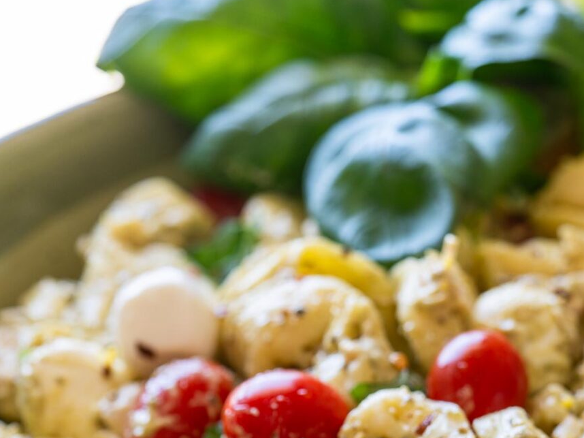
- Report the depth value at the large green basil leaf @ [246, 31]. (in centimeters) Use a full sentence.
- The estimated depth of the large green basil leaf @ [246, 31] from the camera is 48.8 cm.
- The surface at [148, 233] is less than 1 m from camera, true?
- Yep.
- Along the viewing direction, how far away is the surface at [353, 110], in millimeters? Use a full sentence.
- The camera is separated from the surface at [353, 110] by 469 mm.
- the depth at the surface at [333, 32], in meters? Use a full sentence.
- The distance from the camera to the surface at [333, 32] is 0.491 m.
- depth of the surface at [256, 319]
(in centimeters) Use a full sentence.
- The range from the camera to the surface at [256, 319] is 38.9 cm.
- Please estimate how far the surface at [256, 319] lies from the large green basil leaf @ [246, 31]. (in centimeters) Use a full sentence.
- The distance from the surface at [256, 319] to the large green basil leaf @ [246, 31] is 12.9 cm.
